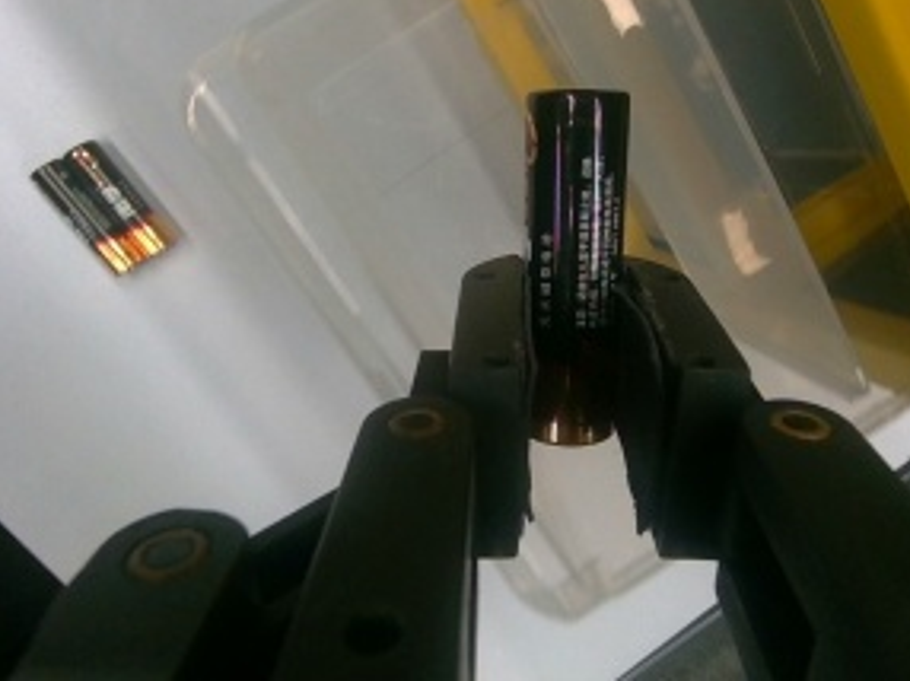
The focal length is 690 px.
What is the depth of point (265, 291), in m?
0.300
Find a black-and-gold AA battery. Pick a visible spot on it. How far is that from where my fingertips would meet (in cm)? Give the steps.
Where the fingertips would meet: pixel (569, 339), depth ≈ 11.2 cm
Black-and-gold AA battery: pixel (577, 116), depth ≈ 9.6 cm
Ahead = object depth − fingertip depth = 9.6 − 11.2 = -1.6 cm
Right of the fingertips ≈ 0.0 cm
Down from the fingertips ≈ -3.2 cm
Distance = √(ahead² + right² + down²) = √((-1.6)² + 0.0² + (-3.2)²) = 3.6 cm
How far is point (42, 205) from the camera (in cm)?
27.5
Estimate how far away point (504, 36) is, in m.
0.276
